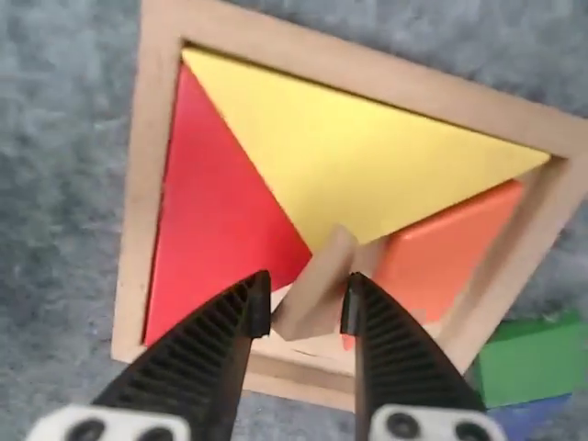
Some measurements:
Depth estimate for the surface at (333, 170), please. 11.6 cm.
Order the surface at (503, 146) and the surface at (156, 244) by distance to the camera: which is closest? The surface at (503, 146).
From the surface at (580, 293), how far is the surface at (386, 43)? 10.9 cm.
The surface at (403, 310) and the surface at (139, 388): distance? 6.4 cm.
